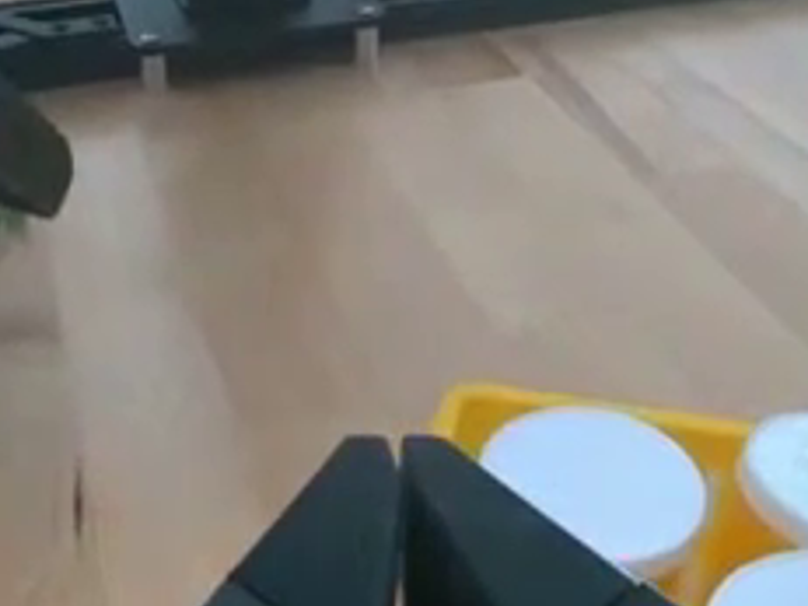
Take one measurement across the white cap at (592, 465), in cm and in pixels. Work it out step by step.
True span ~ 4.2 cm
Edges: (526, 417), (693, 539)
Span in pixels = sqrt((693 - 526)**2 + (539 - 417)**2) = 207 px
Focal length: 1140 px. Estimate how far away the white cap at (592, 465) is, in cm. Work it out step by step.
Depth = focal length * true span / span in pixels = 1140 * 4.2 / 207 = 23.1 cm
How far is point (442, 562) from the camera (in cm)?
8.4
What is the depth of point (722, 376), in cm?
36.2
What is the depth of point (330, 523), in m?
0.083
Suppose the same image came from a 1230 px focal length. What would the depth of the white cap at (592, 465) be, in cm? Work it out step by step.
Depth = focal length * true span / span in pixels = 1230 * 4.2 / 207 = 25.0 cm
